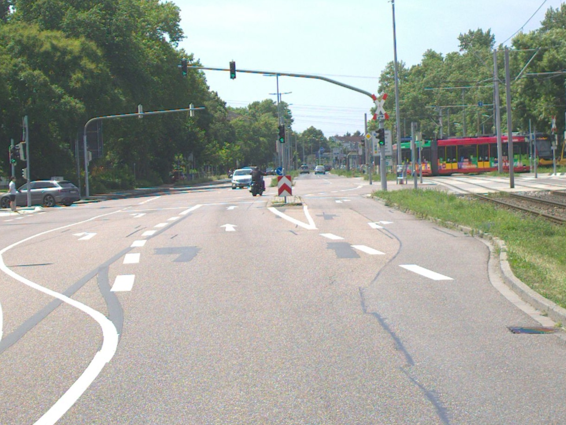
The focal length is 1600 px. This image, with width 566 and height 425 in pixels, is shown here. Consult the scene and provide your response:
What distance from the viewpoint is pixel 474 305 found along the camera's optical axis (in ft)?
56.0

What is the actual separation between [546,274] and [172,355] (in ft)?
27.0

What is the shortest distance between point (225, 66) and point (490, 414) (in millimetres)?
66676

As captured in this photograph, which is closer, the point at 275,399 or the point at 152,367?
the point at 275,399

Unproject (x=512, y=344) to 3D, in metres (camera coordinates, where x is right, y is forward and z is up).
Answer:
(1.96, 13.66, -1.12)

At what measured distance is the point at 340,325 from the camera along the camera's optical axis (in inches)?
614

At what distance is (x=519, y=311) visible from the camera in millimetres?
16319

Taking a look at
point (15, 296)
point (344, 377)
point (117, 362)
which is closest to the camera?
point (344, 377)

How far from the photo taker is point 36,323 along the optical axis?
1639cm

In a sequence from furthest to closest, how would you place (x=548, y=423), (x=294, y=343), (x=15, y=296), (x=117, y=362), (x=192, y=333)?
(x=15, y=296) > (x=192, y=333) > (x=294, y=343) > (x=117, y=362) > (x=548, y=423)

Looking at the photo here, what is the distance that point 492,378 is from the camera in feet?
37.9

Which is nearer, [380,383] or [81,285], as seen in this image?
[380,383]

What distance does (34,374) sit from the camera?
39.8 feet

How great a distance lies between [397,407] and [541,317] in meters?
5.80

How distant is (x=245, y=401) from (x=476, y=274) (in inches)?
444

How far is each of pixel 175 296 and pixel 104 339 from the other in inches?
180

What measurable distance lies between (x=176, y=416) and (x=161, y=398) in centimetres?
89

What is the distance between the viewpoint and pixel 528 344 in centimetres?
1366

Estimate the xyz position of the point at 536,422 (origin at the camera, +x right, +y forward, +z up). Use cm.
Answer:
(151, 956, -124)

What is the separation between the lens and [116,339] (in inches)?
571

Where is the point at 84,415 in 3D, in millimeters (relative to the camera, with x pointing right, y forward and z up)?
(-1245, 10044, -1264)

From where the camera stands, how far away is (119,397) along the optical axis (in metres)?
10.8

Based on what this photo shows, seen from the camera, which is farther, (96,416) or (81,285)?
(81,285)
